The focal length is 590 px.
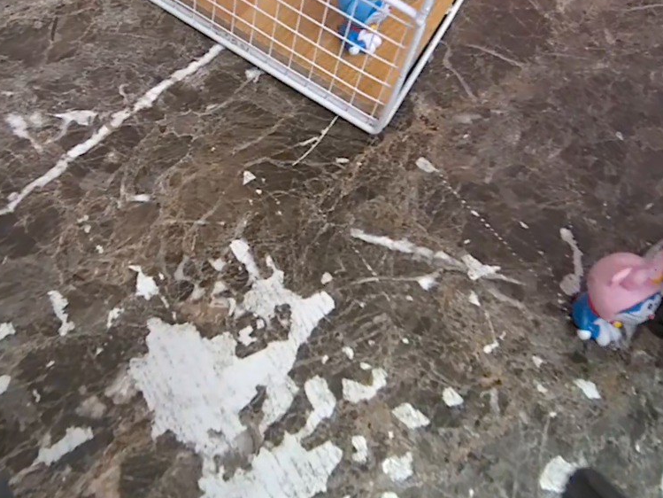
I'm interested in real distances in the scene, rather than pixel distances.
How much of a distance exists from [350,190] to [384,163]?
0.025m

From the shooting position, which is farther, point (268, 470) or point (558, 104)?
point (558, 104)

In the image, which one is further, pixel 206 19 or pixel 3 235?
pixel 206 19

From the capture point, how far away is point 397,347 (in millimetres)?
279

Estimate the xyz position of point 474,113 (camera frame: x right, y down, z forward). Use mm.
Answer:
(80, -74, 340)

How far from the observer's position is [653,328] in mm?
291

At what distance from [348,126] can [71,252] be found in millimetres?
153

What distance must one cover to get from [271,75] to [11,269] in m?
0.162

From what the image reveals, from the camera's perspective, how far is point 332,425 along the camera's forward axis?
26.1 cm

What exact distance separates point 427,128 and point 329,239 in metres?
0.088

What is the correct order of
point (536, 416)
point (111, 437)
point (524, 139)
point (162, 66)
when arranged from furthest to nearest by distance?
point (524, 139)
point (162, 66)
point (536, 416)
point (111, 437)

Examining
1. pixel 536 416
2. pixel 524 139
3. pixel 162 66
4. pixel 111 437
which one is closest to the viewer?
pixel 111 437

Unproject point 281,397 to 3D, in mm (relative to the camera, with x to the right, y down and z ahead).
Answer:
(-22, 57, 260)

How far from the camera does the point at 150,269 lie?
0.269 meters

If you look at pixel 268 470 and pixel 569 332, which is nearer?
pixel 268 470

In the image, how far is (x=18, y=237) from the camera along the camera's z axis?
0.262 meters

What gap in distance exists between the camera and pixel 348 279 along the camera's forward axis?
287 millimetres

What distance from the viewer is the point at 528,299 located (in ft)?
0.987

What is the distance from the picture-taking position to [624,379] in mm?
295

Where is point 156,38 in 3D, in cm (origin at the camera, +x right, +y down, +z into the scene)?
(-10.1, -11.2, 32.0)

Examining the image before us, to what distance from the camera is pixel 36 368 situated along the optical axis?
0.244 m

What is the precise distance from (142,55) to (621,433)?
29.1 cm

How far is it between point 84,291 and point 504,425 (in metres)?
0.190
